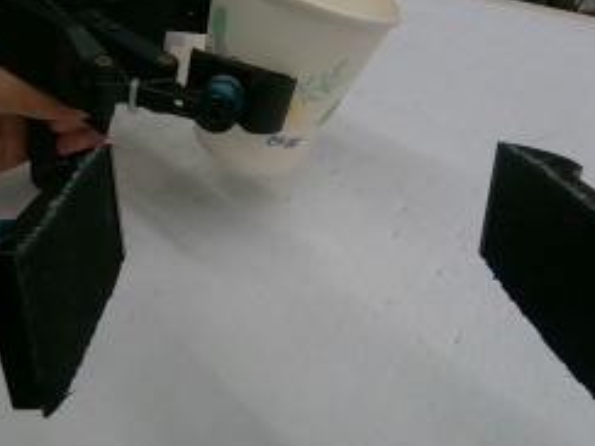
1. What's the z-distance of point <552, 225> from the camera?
Approximately 0.096 m.
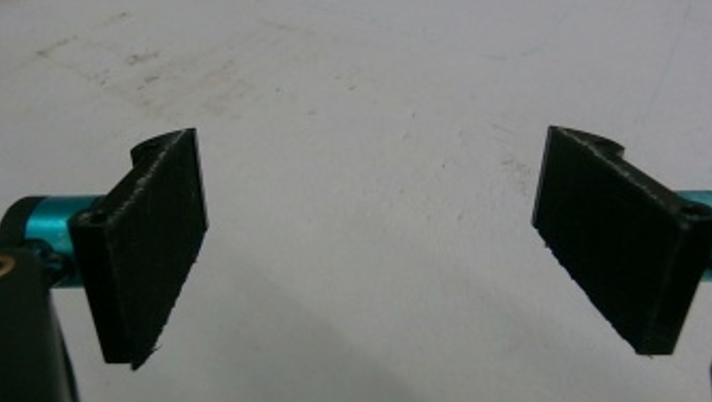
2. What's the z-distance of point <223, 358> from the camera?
Approximately 0.162 m.
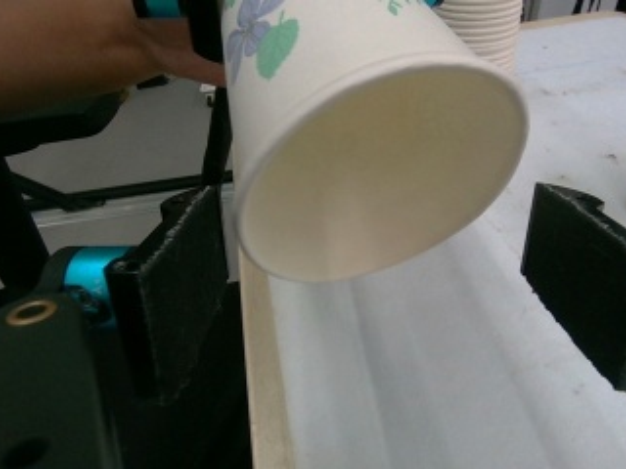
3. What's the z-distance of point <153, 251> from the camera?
Approximately 0.080 m.
